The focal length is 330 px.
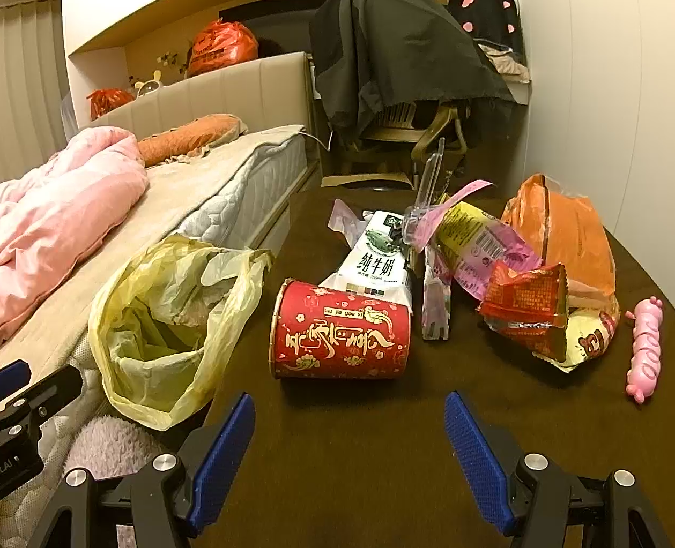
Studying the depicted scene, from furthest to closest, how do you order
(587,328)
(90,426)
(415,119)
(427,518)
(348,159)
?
1. (348,159)
2. (415,119)
3. (90,426)
4. (587,328)
5. (427,518)

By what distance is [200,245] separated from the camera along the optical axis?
0.440 m

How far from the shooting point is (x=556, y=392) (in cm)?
20.0

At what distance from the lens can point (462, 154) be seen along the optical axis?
1.178 meters

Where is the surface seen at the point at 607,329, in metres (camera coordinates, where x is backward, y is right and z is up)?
(-0.219, 0.238, -0.041)

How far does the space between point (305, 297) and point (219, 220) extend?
452 millimetres

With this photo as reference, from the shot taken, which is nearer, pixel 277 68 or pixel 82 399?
pixel 82 399

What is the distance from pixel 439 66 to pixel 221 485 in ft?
3.696

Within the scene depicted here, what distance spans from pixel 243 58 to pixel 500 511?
5.471 feet

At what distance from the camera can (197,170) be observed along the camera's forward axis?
0.834 m

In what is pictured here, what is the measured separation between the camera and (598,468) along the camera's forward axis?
0.142m

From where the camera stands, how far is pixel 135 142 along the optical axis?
102.3 centimetres

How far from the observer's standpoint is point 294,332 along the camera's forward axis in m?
0.195

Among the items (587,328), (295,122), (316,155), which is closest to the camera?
(587,328)

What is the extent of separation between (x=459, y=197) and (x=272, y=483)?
9.93 inches

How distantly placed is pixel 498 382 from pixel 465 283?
0.098 m

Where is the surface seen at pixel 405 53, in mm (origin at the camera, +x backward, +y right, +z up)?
(-851, 198, 693)

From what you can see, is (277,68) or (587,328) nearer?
(587,328)

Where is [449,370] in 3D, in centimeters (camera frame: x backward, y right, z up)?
(-22.7, 8.2, -7.0)

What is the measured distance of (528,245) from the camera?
25.1cm

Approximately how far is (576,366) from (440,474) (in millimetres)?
136

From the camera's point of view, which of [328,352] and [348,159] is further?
[348,159]

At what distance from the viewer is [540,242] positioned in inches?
10.43
